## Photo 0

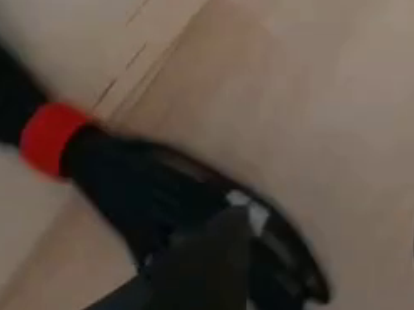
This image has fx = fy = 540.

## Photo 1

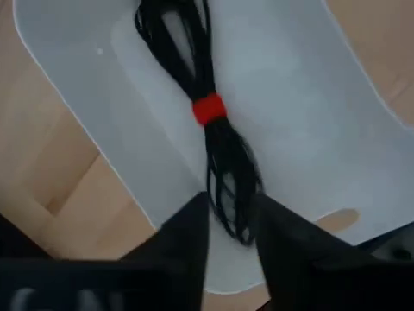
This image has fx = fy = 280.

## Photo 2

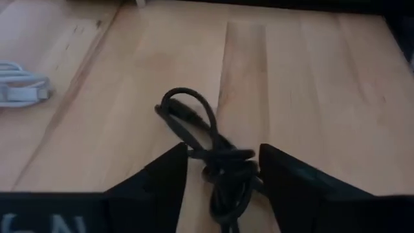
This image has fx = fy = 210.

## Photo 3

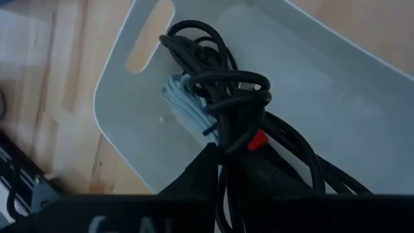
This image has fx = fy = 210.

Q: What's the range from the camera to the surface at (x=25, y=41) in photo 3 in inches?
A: 12.5 inches.
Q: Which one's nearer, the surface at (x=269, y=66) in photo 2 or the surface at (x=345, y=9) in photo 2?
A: The surface at (x=269, y=66) in photo 2.
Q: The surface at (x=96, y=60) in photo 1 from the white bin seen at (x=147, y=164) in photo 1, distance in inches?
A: 3.3 inches.
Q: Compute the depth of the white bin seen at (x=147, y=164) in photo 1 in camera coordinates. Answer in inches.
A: 7.9 inches.
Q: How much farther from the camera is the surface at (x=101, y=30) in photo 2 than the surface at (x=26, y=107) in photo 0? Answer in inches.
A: 2.5 inches.
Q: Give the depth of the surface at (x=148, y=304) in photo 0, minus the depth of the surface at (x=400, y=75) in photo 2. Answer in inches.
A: -5.6 inches.
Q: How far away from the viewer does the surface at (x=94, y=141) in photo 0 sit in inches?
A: 6.4 inches.
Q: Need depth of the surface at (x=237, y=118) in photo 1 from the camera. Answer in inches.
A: 8.3 inches.
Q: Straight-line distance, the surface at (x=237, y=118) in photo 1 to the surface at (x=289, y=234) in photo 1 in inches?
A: 5.8 inches.
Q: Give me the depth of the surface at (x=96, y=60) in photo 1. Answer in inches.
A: 7.9 inches.
